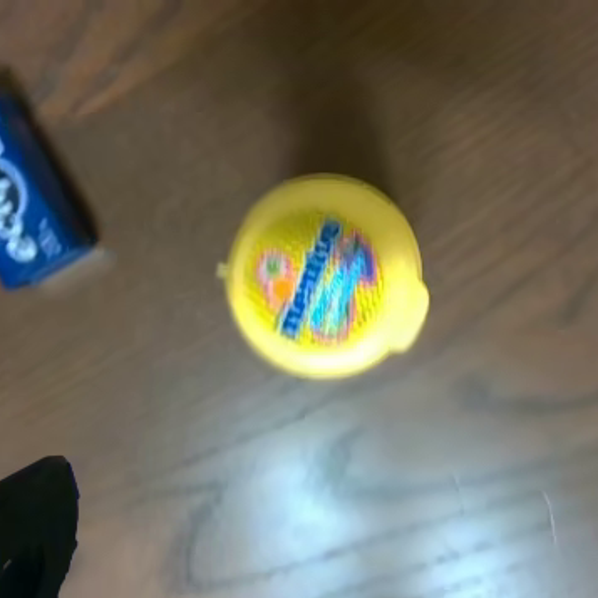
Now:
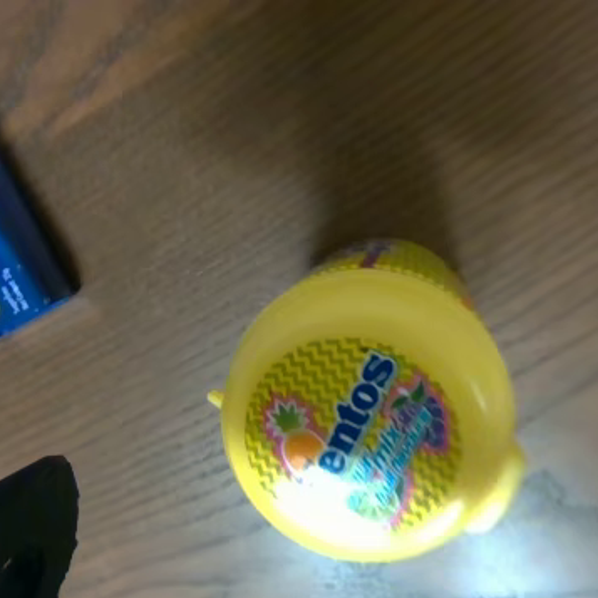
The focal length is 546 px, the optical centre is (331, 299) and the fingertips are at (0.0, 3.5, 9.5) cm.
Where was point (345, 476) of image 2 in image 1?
[310, 308]
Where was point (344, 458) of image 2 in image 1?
[309, 295]
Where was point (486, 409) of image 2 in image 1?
[401, 253]
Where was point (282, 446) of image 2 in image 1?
[268, 291]
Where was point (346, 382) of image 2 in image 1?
[310, 239]
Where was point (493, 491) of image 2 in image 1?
[409, 312]
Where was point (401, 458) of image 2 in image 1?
[346, 290]
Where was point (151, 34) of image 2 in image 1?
[156, 41]
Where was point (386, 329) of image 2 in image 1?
[334, 201]
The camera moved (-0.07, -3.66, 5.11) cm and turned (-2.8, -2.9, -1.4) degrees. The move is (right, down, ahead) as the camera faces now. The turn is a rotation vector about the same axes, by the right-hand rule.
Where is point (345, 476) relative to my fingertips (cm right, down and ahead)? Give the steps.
Same point in image 1: (310, 308)
Lens distortion: small
With the camera's turn undone = (310, 308) rotated by (2.8, 2.9, 1.4) degrees = (338, 281)
Parallax in y = 281 − 476 = -195 px
Pixels from centre = 281 − 299 = -18 px
Depth = (focal length × move down − pixels from centre × move ahead) ÷ parallax = (546 × (-3.66) − (-18) × 5.11) ÷ (-195) = (-1998.36 − (-91.98)) ÷ (-195) = -1906.38 ÷ (-195) = 9.8 cm
Right of the camera = (x − centre x) × depth ÷ focal length = (345 − 331) × 9.8 ÷ 546 = 0.3 cm
Down from the camera = (y − centre y) × depth ÷ focal length = (476 − 299) × 9.8 ÷ 546 = 3.2 cm
Offset = (right, down, depth) − fingertips = (0.3, 3.2, 9.8) − (0.0, 3.5, 9.5) = (0.3, -0.3, 0.3) cm
Between the fingers? yes
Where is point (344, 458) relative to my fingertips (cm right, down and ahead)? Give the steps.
Same point in image 1: (309, 295)
Lens distortion: small
With the camera's turn undone = (309, 295) rotated by (2.8, 2.9, 1.4) degrees = (337, 268)
Parallax in y = 268 − 458 = -190 px
Pixels from centre = 268 − 299 = -31 px
Depth = (focal length × move down − pixels from centre × move ahead) ÷ parallax = (546 × (-3.66) − (-31) × 5.11) ÷ (-190) = (-1998.36 − (-158.41)) ÷ (-190) = -1839.95 ÷ (-190) = 9.7 cm
Right of the camera = (x − centre x) × depth ÷ focal length = (344 − 331) × 9.7 ÷ 546 = 0.2 cm
Down from the camera = (y − centre y) × depth ÷ focal length = (458 − 299) × 9.7 ÷ 546 = 2.8 cm
Offset = (right, down, depth) − fingertips = (0.2, 2.8, 9.7) − (0.0, 3.5, 9.5) = (0.2, -0.7, 0.2) cm
Between the fingers? yes
